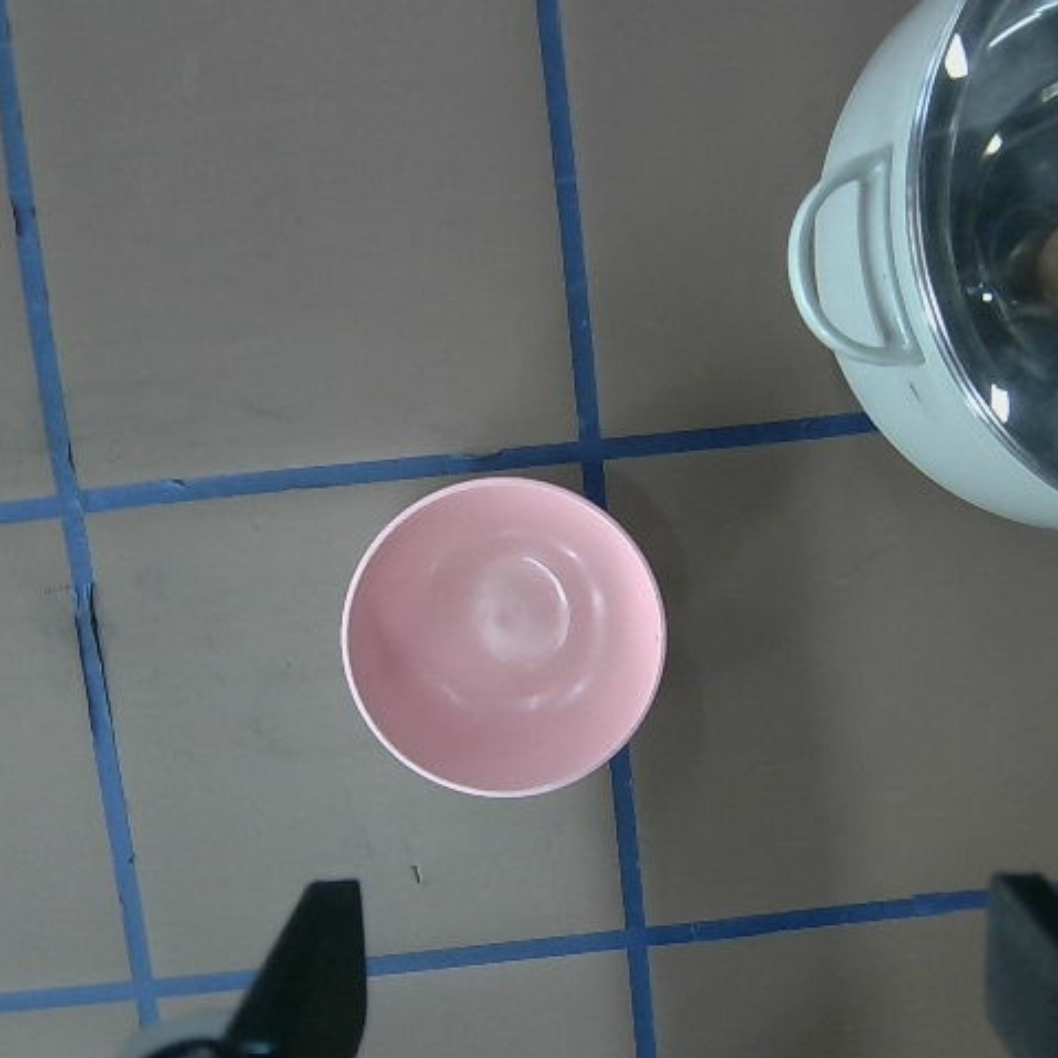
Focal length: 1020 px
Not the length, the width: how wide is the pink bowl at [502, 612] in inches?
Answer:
5.2 inches wide.
